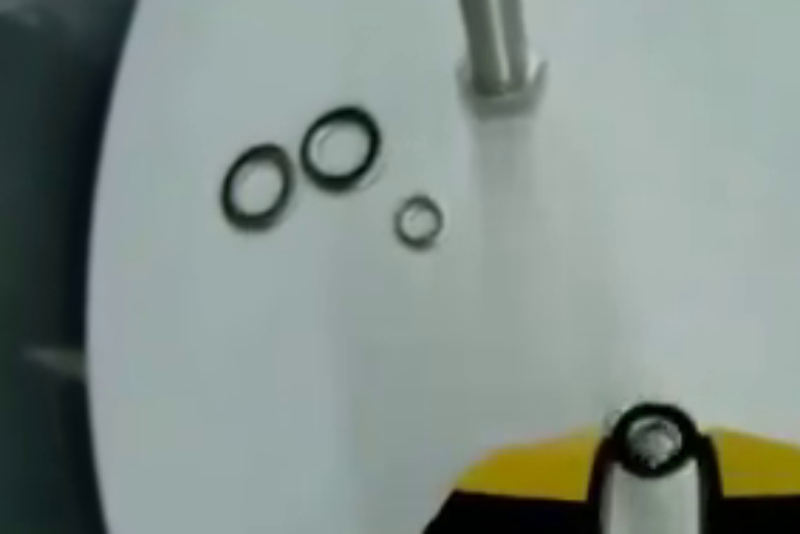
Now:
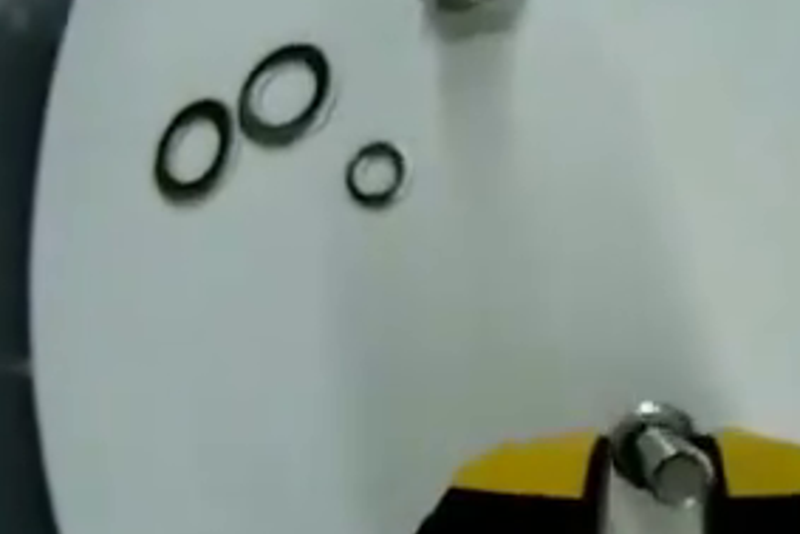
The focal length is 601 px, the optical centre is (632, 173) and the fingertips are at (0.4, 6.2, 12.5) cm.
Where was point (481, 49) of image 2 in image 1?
[508, 128]
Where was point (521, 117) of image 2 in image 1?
[541, 185]
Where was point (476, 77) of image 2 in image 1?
[503, 151]
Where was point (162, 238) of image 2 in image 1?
[223, 262]
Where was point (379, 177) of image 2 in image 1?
[422, 225]
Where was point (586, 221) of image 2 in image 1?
[586, 270]
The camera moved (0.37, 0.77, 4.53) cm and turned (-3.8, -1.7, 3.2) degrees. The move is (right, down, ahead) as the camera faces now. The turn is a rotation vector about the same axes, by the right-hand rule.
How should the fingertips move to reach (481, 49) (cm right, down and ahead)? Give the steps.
Match in image 1: (508, 128)
Lens distortion: small
Without the rotation = (508, 128) rotated by (3.8, 1.7, -3.2) degrees = (522, 95)
Parallax in y = 95 - 49 = 46 px
Pixels from centre = 95 - 173 = -78 px
Depth = (focal length * move down - pixels from centre * move ahead) / parallax = (601 * 0.77 - (-78) * 4.53) / 46 = (462.77 - (-353.34)) / 46 = 816.11 / 46 = 17.7 cm
Right of the camera: about -4.6 cm
Down from the camera: about -3.8 cm
From the fingertips = (right, down, depth) - fingertips = (-4.6, -3.8, 17.7) - (0.4, 6.2, 12.5) = (-5.0, -10.0, 5.2) cm
Is that point where the fingertips would close? no
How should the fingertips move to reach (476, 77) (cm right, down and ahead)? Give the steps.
Match in image 1: (503, 151)
Lens distortion: small
Without the rotation = (503, 151) rotated by (3.8, 1.7, -3.2) degrees = (519, 118)
Parallax in x = 519 - 476 = 43 px
Pixels from centre = 519 - 632 = -113 px
Depth = (focal length * move right - pixels from centre * move ahead) / parallax = (601 * 0.37 - (-113) * 4.53) / 43 = (222.37 - (-511.89)) / 43 = 734.26 / 43 = 17.1 cm
Right of the camera: about -4.6 cm
Down from the camera: about -2.8 cm
From the fingertips = (right, down, depth) - fingertips = (-4.6, -2.8, 17.1) - (0.4, 6.2, 12.5) = (-5.0, -9.0, 4.6) cm
Is that point where the fingertips would close? no
